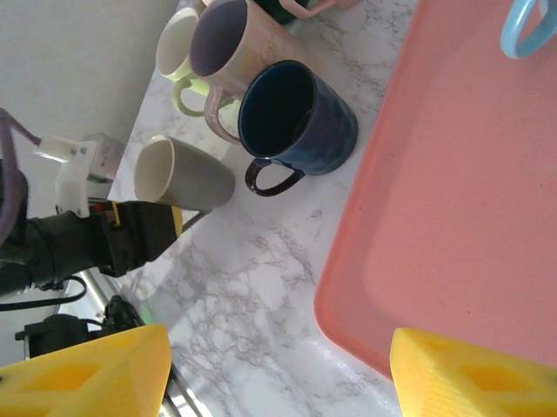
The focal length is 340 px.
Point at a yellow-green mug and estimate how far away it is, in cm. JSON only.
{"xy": [172, 48], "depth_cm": 41.7}
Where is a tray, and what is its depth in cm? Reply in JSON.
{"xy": [444, 249], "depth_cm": 27.0}
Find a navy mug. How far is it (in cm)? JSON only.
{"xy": [297, 121], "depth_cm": 37.6}
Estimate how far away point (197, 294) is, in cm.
45.4
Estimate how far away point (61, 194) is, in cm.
31.5
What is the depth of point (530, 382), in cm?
6.3
